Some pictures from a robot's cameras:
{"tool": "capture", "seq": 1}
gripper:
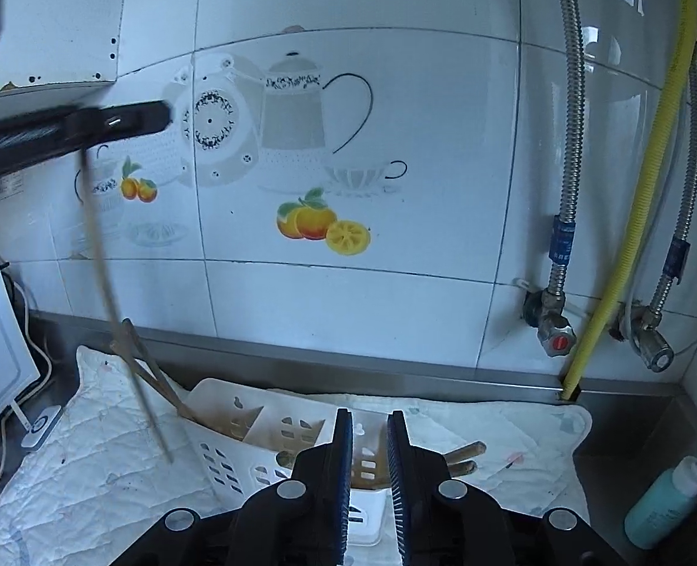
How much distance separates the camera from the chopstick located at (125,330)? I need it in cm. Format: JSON {"result_cm": 24.6}
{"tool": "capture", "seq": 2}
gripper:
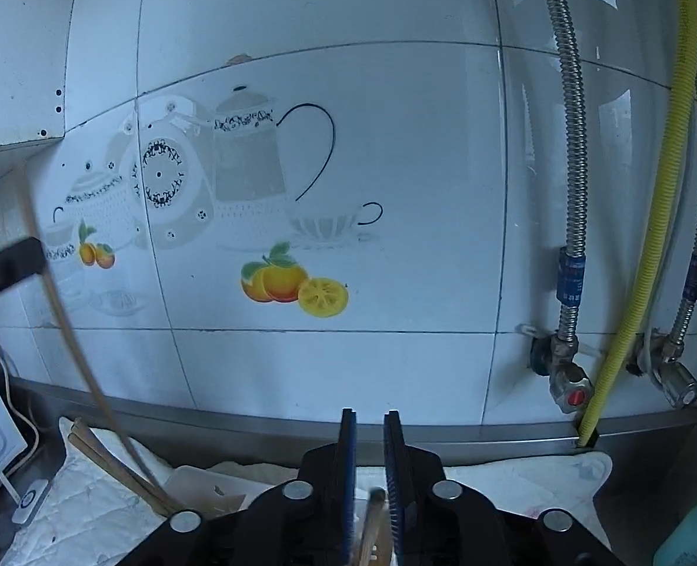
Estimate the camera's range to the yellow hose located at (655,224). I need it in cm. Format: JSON {"result_cm": 20.0}
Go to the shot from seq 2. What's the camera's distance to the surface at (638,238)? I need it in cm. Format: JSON {"result_cm": 24.9}
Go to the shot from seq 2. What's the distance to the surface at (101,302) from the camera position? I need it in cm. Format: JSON {"result_cm": 36.4}
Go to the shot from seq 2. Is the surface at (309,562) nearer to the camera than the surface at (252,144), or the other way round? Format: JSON {"result": "surface at (309,562)"}
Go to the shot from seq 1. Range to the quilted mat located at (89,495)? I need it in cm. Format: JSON {"result_cm": 30.8}
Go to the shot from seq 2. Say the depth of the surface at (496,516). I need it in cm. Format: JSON {"result_cm": 5.9}
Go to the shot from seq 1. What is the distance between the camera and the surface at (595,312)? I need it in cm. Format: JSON {"result_cm": 32.6}
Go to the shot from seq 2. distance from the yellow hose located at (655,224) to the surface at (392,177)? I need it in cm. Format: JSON {"result_cm": 21.3}
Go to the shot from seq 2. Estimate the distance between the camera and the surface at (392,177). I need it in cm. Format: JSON {"result_cm": 27.6}
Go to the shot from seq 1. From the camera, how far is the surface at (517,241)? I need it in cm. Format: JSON {"result_cm": 33.2}
